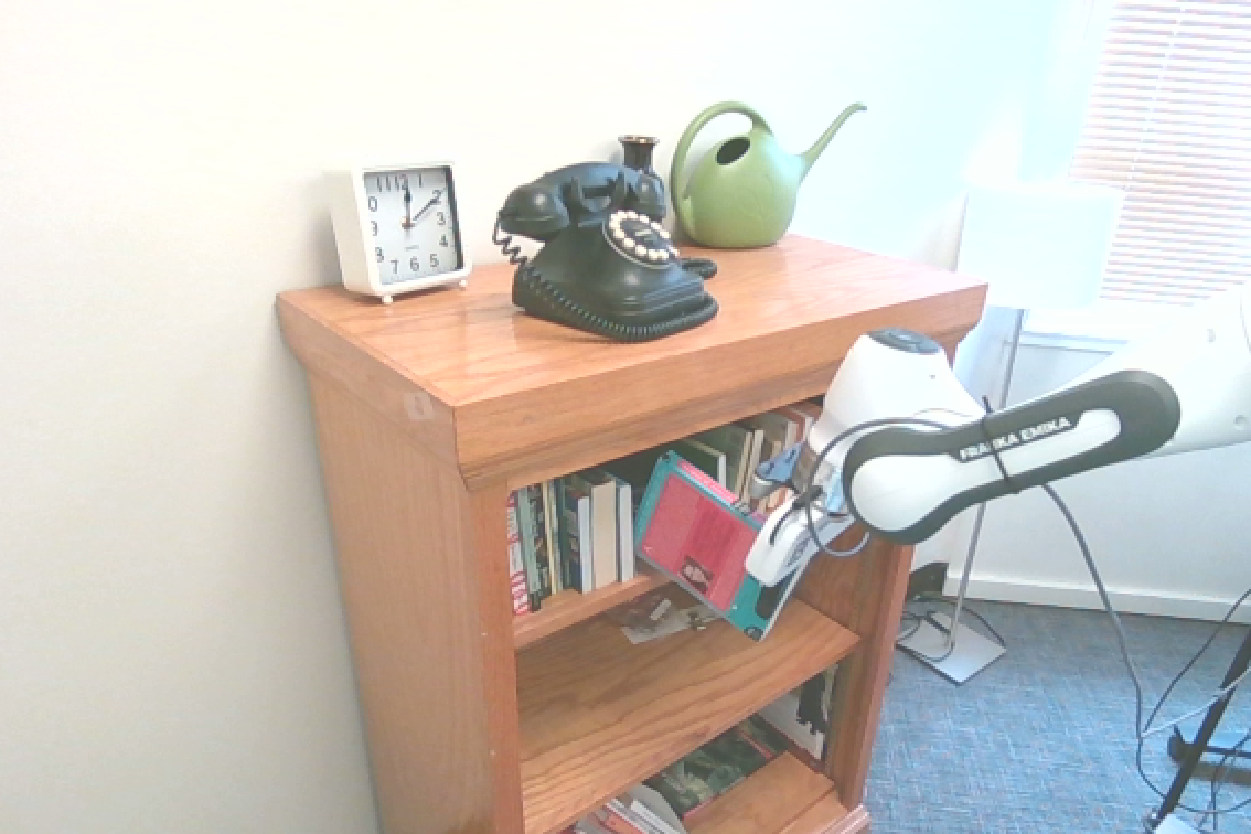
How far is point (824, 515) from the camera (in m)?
0.88
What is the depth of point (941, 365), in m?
0.79
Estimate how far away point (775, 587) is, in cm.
96.6
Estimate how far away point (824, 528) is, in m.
0.91
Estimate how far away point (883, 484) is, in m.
0.72
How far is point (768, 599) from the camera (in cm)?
98.2
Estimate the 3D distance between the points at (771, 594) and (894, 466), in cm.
30.0
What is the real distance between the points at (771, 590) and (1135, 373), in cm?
44.9
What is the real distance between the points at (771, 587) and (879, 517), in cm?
26.1
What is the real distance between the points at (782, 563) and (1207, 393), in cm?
37.9
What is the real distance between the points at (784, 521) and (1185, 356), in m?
0.35
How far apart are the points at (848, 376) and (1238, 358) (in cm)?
30.6
